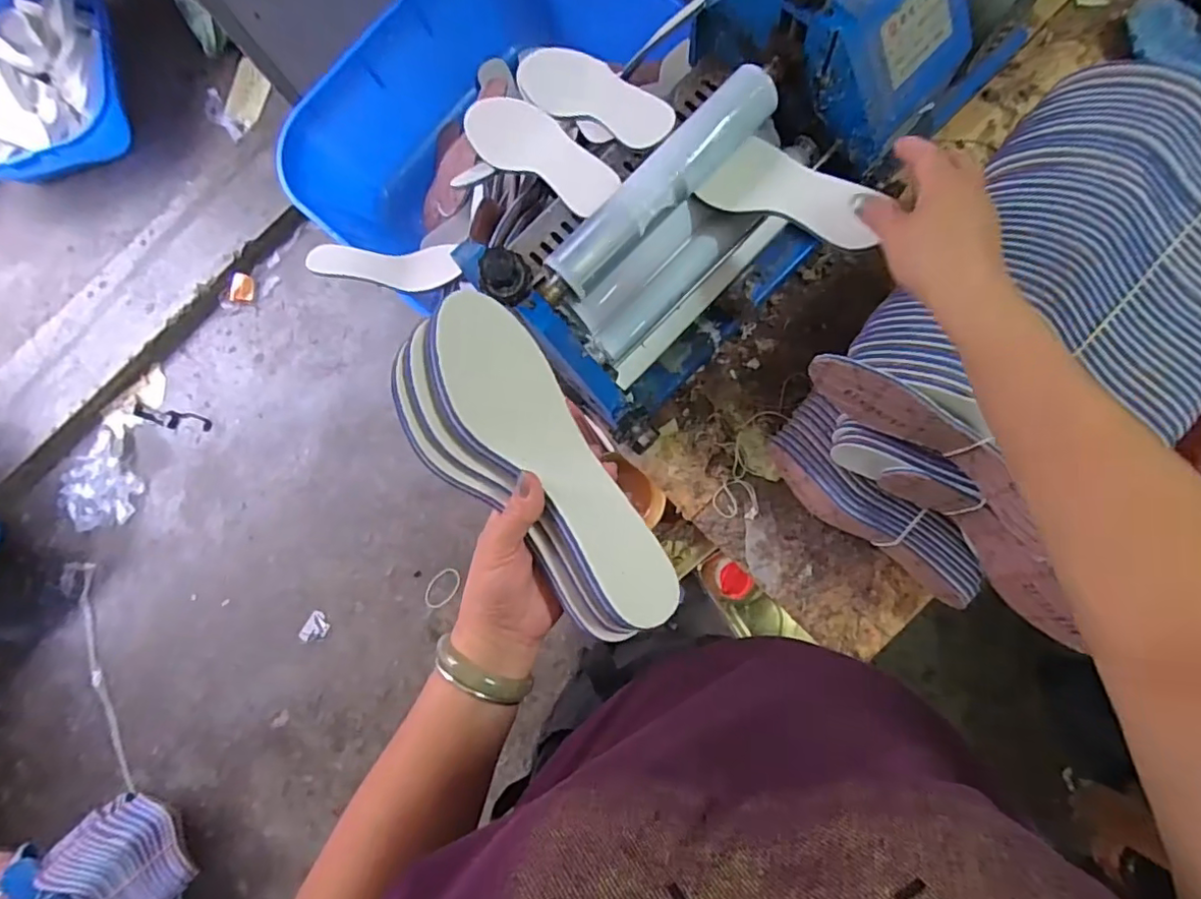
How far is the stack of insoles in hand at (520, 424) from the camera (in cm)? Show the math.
Edge pixels: (428, 316), (628, 639)
Actual span ~ 24.0 cm
Apparent span = sqrt((628 - 428)**2 + (639 - 316)**2) = 380 px
Focal length ~ 590 px
Distance = focal length * actual span / apparent span = 590 * 24.0 / 380 = 37.3 cm
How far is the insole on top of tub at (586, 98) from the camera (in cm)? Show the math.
Edge pixels: (519, 64), (674, 127)
Actual span ~ 17.7 cm
Apparent span = sqrt((674 - 519)**2 + (127 - 64)**2) = 167 px
Distance = focal length * actual span / apparent span = 590 * 17.7 / 167 = 62.5 cm
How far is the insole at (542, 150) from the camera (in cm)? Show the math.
Edge pixels: (467, 109), (610, 195)
Actual span ~ 18.0 cm
Apparent span = sqrt((610 - 467)**2 + (195 - 109)**2) = 167 px
Distance = focal length * actual span / apparent span = 590 * 18.0 / 167 = 63.6 cm
